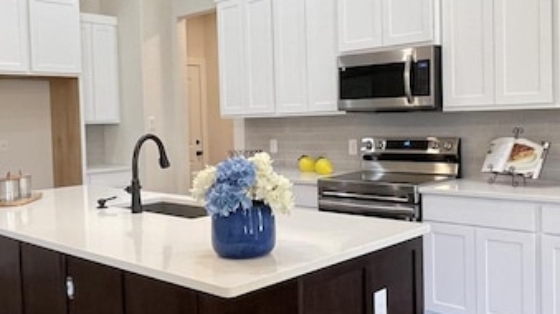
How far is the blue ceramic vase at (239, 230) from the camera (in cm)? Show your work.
Opposite edges: (210, 230), (276, 230)
True span ≈ 21.2 cm
Span in the image = 276 - 210 = 66 px
Focal length ≈ 590 px
Distance = focal length × true span / span in the image = 590 × 21.2 / 66 = 189.5 cm
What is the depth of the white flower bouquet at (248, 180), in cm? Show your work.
Opposite edges: (190, 190), (292, 189)
True span ≈ 33.0 cm
Span in the image = √((292 - 190)² + (190 - 189)²) = 102 px
Distance = focal length × true span / span in the image = 590 × 33.0 / 102 = 190.9 cm
